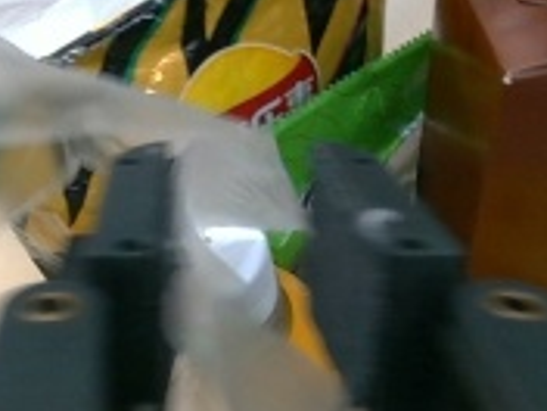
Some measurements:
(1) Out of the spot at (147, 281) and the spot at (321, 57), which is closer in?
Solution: the spot at (147, 281)
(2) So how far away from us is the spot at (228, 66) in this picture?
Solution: 19.4 centimeters
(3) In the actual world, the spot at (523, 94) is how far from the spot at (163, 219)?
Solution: 11.0 centimeters
